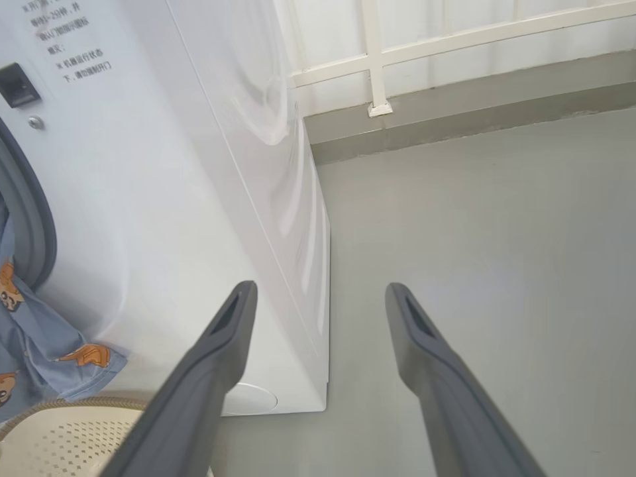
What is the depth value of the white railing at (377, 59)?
That's 77.9 cm.
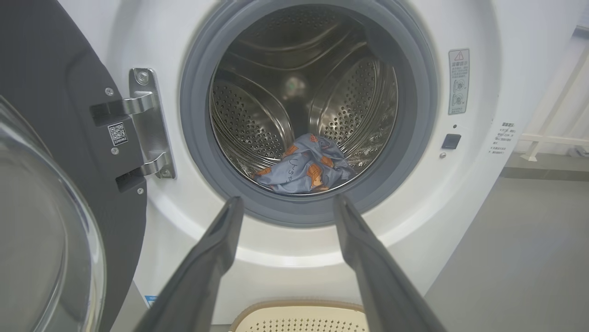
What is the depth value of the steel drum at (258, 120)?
That's 66.6 cm.
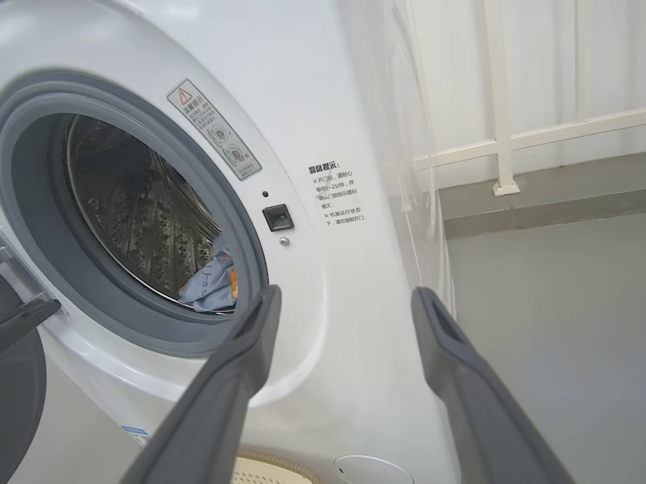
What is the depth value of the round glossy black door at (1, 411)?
That's 39.9 cm.
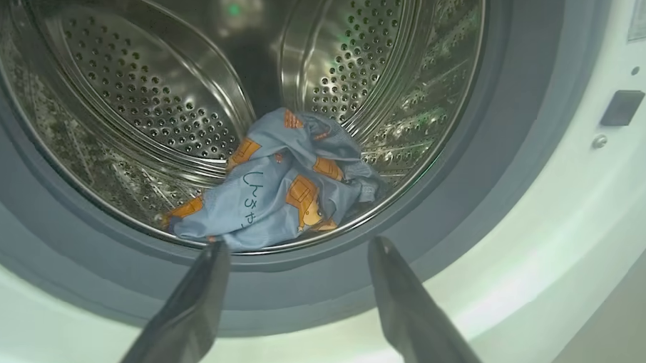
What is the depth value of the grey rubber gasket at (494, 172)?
That's 22.0 cm.
